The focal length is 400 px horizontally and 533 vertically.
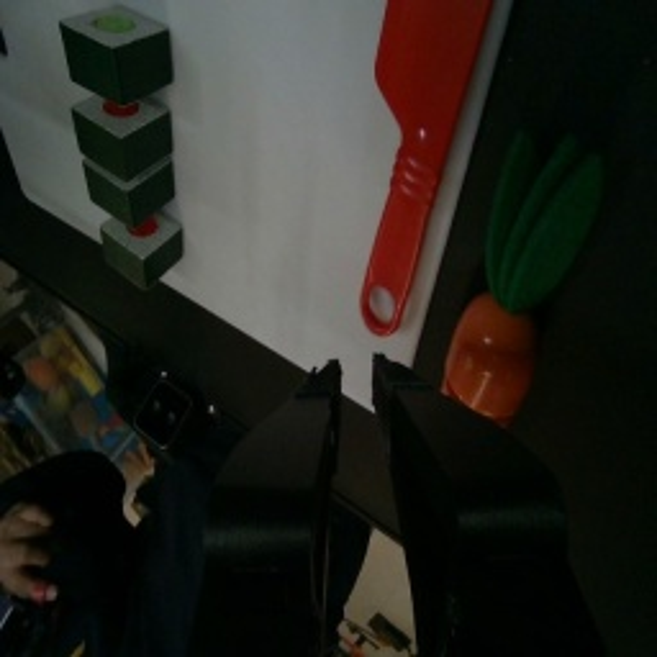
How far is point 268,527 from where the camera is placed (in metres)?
0.071

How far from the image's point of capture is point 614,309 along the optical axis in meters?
0.167

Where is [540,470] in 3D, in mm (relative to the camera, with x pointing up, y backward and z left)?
(-20, -75, -39)

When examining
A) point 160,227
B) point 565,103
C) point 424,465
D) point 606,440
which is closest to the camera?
point 424,465

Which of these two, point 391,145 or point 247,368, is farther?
point 247,368

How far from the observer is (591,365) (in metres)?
0.183

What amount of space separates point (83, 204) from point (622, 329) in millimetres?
376

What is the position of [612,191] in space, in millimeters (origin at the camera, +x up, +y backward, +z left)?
(39, -149, -105)

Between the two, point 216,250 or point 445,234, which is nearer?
point 445,234

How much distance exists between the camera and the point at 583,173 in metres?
0.133

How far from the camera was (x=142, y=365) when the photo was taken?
1.343 feet

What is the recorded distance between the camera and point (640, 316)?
16.4cm

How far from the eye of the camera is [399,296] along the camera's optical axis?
205mm

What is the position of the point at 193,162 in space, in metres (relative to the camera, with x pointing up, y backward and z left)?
(0.077, -0.246, 0.085)

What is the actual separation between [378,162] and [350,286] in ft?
0.192

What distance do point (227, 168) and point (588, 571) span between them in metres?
0.281

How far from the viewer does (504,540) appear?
0.231 ft

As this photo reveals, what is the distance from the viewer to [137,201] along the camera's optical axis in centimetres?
23.8

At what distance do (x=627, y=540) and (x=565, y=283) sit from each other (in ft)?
0.414

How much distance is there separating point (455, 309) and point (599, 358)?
0.214 feet

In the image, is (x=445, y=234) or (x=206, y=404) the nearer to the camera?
(x=445, y=234)

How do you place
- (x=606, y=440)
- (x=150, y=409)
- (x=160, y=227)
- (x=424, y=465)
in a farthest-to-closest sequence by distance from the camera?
(x=150, y=409) → (x=160, y=227) → (x=606, y=440) → (x=424, y=465)

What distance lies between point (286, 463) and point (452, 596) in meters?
0.038
